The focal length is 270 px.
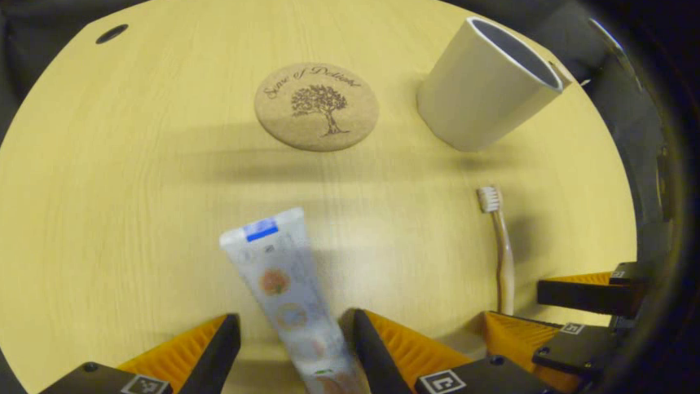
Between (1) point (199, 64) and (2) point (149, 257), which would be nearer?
(2) point (149, 257)

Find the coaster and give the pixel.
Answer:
(316, 106)

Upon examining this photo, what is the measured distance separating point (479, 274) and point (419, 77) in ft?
0.669

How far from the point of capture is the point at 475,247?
18.6 centimetres

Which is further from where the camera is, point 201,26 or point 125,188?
point 201,26

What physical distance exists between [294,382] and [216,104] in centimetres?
23.7

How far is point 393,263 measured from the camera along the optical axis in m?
0.165

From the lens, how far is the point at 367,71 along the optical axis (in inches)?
8.12

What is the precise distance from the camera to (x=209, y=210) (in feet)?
0.478

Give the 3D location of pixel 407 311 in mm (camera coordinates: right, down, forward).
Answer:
(43, 86, 159)

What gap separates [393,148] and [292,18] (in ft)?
0.678

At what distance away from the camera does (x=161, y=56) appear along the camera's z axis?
0.566ft

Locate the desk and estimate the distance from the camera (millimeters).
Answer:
[95, 180], 128 millimeters

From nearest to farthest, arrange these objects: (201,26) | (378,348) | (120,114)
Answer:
(378,348), (120,114), (201,26)

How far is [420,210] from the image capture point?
7.03 inches

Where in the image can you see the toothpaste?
[291,303]

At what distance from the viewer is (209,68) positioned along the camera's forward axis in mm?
175

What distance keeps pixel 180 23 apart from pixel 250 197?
280 mm

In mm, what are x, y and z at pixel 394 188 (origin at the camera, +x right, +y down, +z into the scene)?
(31, -6, 178)

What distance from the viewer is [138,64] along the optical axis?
0.542ft
